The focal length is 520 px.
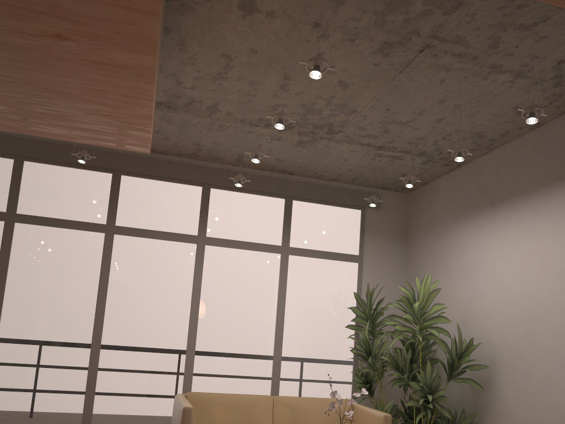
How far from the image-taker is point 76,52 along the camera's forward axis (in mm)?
2539

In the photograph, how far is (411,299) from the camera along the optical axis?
4867 millimetres

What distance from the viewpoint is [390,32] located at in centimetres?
355

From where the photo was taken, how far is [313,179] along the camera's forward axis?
6632 millimetres

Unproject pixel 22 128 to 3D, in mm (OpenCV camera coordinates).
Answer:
(-1730, -549, 3539)

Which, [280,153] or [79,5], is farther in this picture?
[280,153]

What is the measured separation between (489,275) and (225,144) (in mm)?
3035

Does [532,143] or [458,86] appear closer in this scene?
[458,86]

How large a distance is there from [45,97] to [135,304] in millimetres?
3177

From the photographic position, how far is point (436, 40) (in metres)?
3.60

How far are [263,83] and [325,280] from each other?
9.35ft

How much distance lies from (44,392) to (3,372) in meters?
0.46

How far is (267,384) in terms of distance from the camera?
5.91m

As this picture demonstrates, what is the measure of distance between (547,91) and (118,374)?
4.87 meters

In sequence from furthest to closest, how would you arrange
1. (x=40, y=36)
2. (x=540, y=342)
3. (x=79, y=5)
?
(x=540, y=342) > (x=40, y=36) > (x=79, y=5)

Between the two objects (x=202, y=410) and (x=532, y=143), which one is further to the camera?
(x=532, y=143)

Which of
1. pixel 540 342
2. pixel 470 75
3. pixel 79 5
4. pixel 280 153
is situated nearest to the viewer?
pixel 79 5

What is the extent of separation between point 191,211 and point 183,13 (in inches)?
115

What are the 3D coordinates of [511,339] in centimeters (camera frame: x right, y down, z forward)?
(206, 115, 461)

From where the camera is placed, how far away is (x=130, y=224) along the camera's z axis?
5.90 m

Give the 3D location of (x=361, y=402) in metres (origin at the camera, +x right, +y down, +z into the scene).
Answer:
(0.89, 2.15, 5.72)

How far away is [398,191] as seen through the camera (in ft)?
22.6

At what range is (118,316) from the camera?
18.5 ft
